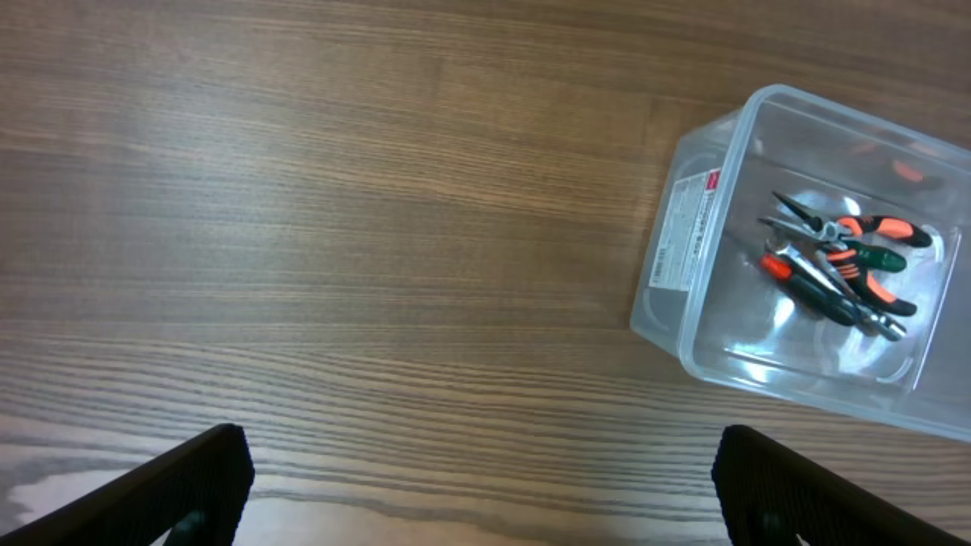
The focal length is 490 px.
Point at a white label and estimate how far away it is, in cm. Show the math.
Pixel: (692, 191)
Endpoints: (668, 288), (697, 175)
Size in the image = sqrt((697 - 668)^2 + (288 - 175)^2) = 117 px
Physical size ≈ 7.8 cm
Distance = focal length * physical size / size in the image = 490 * 7.8 / 117 = 32.7 cm
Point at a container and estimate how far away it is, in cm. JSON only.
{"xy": [800, 146], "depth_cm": 38.1}
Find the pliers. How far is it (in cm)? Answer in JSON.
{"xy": [854, 257], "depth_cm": 39.4}
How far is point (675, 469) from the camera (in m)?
0.412
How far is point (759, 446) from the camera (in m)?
0.082
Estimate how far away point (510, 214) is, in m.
0.370
